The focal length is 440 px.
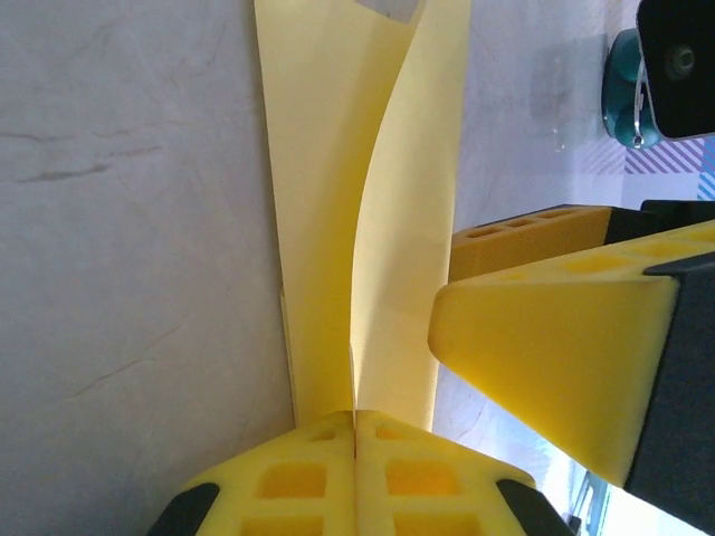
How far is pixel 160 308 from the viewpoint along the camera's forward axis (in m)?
0.07

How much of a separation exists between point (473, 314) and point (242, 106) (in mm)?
55

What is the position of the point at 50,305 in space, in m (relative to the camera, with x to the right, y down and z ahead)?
(-0.037, 0.004, 0.053)

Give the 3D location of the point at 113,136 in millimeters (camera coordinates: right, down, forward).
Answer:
(-31, -17, 57)

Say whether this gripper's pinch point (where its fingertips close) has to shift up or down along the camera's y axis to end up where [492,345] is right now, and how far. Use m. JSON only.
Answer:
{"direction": "up", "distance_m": 0.021}

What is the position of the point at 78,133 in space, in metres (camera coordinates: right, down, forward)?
(-0.034, -0.017, 0.054)

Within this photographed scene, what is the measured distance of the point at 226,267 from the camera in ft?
0.24

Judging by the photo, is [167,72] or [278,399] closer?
[167,72]

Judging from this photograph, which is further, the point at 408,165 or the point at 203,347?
the point at 408,165

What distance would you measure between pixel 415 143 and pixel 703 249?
0.198 ft

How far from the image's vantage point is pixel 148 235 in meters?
0.06

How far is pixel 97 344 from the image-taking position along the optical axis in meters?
0.06

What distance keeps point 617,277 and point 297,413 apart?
0.212 ft

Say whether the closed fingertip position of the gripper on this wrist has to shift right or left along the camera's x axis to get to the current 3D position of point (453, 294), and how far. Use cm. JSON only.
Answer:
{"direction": "right", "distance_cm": 1.9}

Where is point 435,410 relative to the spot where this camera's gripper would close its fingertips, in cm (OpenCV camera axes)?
(2.8, 1.3, 5.6)

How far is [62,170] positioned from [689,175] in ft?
2.21

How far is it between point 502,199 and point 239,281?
0.446ft

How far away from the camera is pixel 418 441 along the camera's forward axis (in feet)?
0.25

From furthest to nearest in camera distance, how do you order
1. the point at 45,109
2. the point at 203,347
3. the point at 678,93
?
the point at 678,93 > the point at 203,347 > the point at 45,109

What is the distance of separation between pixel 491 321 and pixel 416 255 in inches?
1.29

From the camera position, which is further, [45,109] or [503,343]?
[503,343]

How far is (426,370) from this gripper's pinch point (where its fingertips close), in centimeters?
3.1

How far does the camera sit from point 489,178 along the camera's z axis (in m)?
0.17

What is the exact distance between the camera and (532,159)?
20.9 cm

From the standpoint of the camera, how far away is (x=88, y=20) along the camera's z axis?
5.3 cm

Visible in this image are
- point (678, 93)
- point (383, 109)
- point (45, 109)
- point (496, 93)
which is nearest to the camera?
point (45, 109)

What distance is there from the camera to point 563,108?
24.9 centimetres
